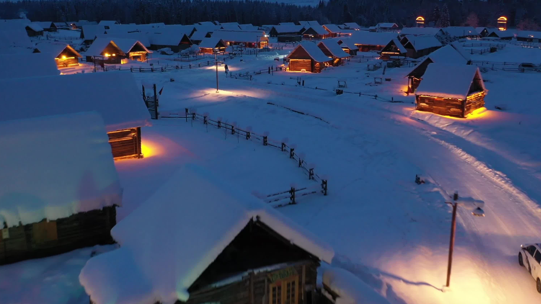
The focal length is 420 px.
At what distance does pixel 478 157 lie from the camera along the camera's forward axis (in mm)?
23540

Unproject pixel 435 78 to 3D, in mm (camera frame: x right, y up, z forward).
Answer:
(12974, 5833, 33362)

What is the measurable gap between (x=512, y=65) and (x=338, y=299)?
189ft

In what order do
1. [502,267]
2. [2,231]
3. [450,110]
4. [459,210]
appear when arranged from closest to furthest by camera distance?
[2,231]
[502,267]
[459,210]
[450,110]

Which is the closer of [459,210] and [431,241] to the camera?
[431,241]

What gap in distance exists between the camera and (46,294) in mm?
10419

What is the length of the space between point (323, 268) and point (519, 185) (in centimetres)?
1266

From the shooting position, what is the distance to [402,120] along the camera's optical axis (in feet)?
103

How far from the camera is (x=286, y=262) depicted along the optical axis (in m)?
9.83

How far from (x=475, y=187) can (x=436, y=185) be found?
68.8 inches

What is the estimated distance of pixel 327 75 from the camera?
52339 millimetres

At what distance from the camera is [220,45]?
75.2 m

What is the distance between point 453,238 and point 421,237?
191 centimetres

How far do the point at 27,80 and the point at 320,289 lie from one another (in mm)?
19053

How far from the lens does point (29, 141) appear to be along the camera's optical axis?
1317 cm

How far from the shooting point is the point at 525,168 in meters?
22.4

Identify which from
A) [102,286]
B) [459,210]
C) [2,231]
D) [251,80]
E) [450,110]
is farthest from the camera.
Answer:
[251,80]

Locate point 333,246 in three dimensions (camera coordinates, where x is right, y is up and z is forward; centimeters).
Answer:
(208, -313, 1416)

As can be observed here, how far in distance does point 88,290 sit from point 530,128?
95.4 ft

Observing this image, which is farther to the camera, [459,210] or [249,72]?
[249,72]

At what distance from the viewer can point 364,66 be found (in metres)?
59.7

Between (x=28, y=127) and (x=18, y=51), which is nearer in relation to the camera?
(x=28, y=127)

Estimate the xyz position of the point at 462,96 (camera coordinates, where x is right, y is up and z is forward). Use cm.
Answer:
(1400, 411, 3116)
